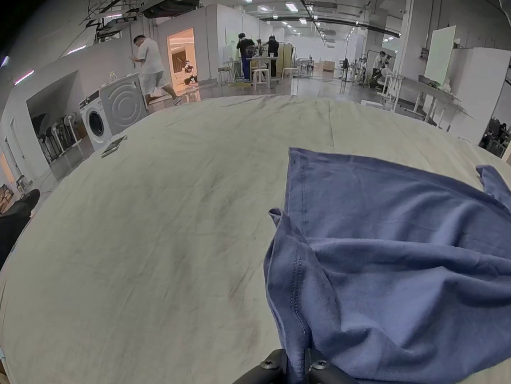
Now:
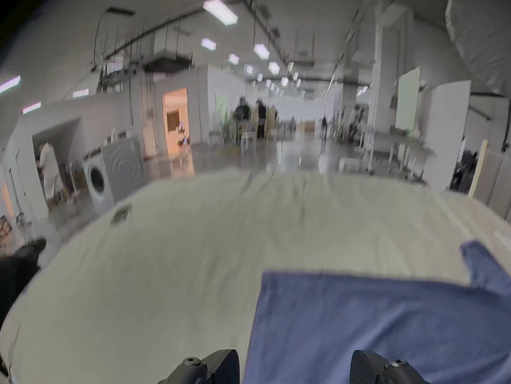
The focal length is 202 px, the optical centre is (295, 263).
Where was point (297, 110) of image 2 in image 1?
[316, 51]
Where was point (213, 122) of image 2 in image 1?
[223, 59]
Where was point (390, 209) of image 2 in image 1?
[429, 148]
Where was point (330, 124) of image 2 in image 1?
[351, 66]
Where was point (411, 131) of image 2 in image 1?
[441, 85]
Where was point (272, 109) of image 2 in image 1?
[288, 46]
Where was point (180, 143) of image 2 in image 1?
[187, 81]
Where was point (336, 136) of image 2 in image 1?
[357, 79]
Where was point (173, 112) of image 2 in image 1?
[179, 52]
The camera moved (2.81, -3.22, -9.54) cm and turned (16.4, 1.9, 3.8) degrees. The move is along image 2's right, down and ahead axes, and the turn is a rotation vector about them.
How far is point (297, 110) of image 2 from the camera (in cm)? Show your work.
In image 1: (316, 51)
Lens distortion: too large to triangulate
Estimated depth ≈ 549.0 cm
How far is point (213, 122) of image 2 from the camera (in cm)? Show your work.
In image 1: (223, 59)
Lens distortion: too large to triangulate
Estimated depth ≈ 521.0 cm
